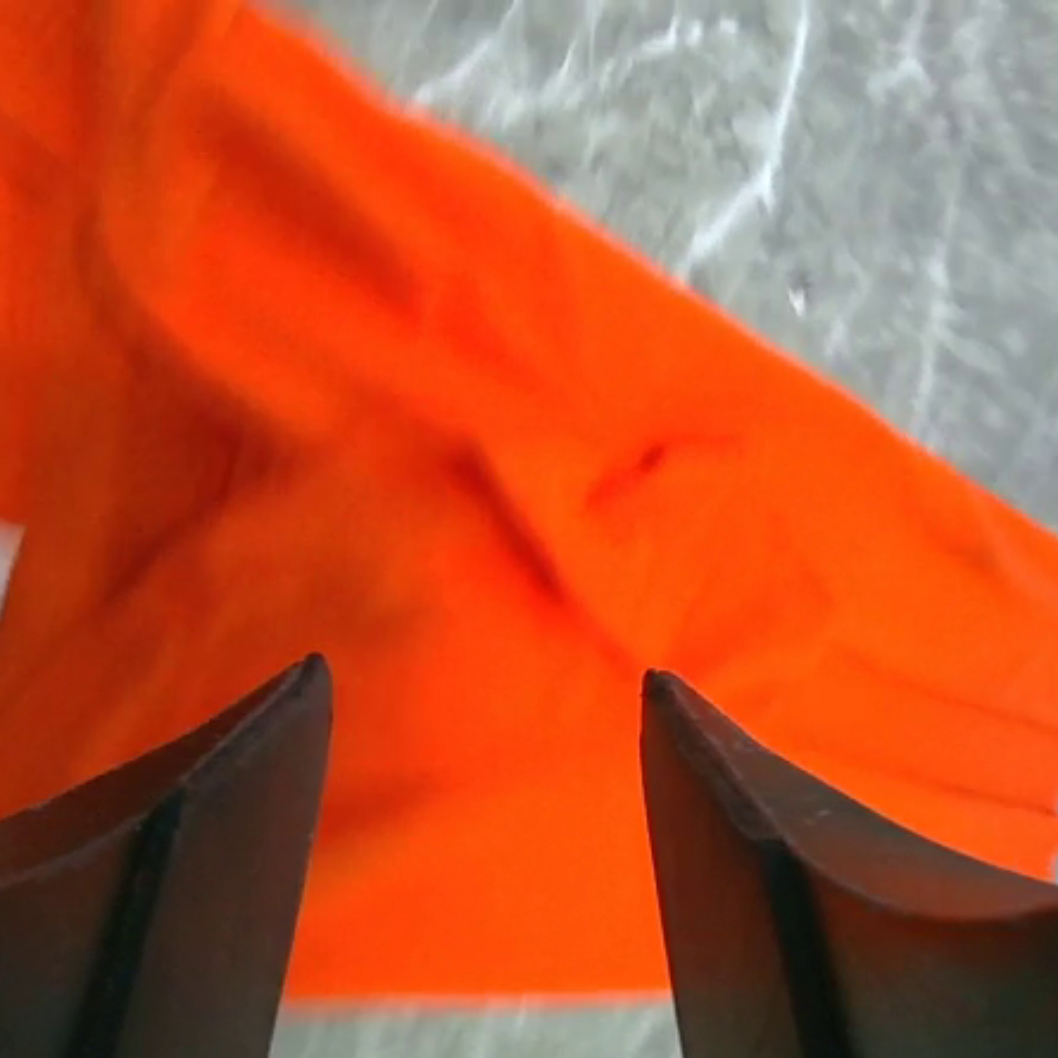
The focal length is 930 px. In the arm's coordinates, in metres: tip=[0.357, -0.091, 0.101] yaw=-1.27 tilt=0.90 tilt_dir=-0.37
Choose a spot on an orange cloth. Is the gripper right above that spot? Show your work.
Orange cloth: at (298, 381)
Spot straight below the gripper: (288, 595)
Gap right in the image ≈ 0.003 m
Gap up in the image ≈ 0.047 m
Image right, in the arm's axes = (cos(yaw), sin(yaw)) = (cos(-1.27), sin(-1.27)) = (0.296, -0.955)
Image up, in the arm's axes = (-sin(yaw), cos(yaw)) = (0.955, 0.296)
Move = gap right × image right + gap up × image up = 0.003 × (0.296, -0.955) + 0.047 × (0.955, 0.296) = (0.046, 0.011) m
Goal = tip + move = (0.357, -0.091) + (0.046, 0.011) = (0.403, -0.080) m
Length of the move = √(0.046² + 0.011²) = 0.047 m
Lined up (within 0.02 m)? 0.047 ≥ 0.02, so no
